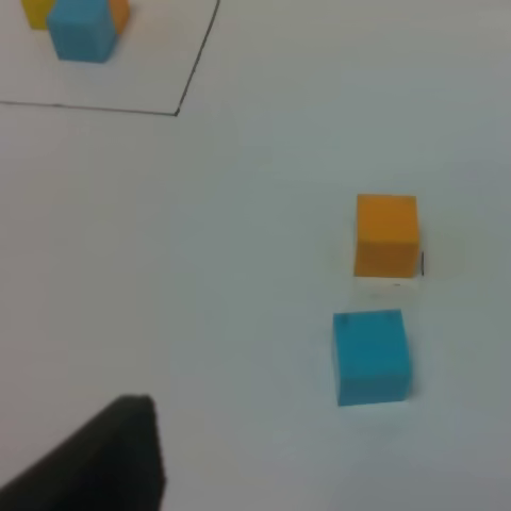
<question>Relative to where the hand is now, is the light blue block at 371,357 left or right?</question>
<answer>Right</answer>
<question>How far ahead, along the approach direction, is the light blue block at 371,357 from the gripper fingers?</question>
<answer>About 211mm</answer>
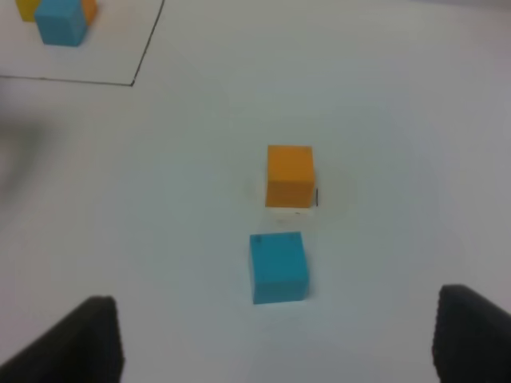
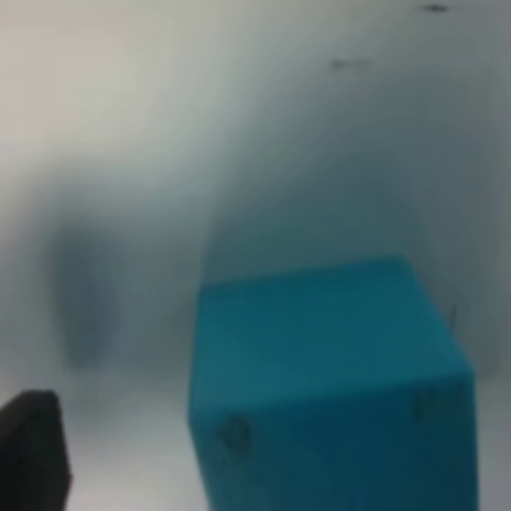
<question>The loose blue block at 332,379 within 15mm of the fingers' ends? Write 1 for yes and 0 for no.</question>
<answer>0</answer>
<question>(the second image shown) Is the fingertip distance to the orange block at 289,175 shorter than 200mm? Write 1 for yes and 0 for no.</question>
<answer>0</answer>
